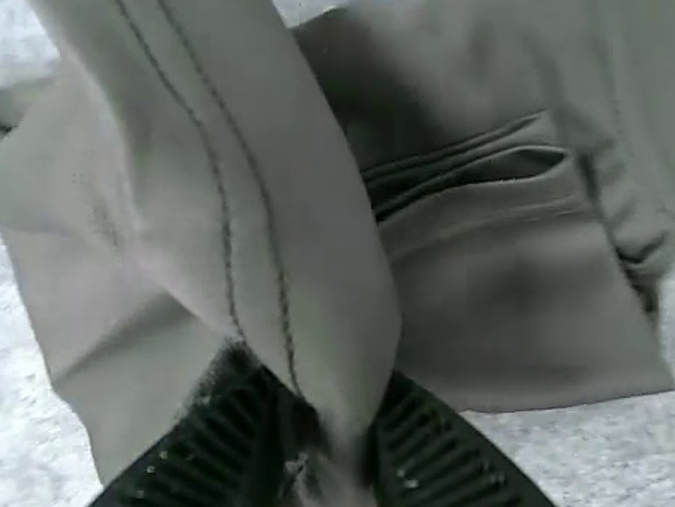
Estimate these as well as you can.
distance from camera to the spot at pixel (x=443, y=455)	99 millimeters
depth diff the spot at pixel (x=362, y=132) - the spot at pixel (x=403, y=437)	79 millimeters
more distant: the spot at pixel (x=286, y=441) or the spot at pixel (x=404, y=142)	the spot at pixel (x=404, y=142)
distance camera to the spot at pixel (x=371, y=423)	113 millimeters
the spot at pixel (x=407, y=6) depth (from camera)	180 millimeters
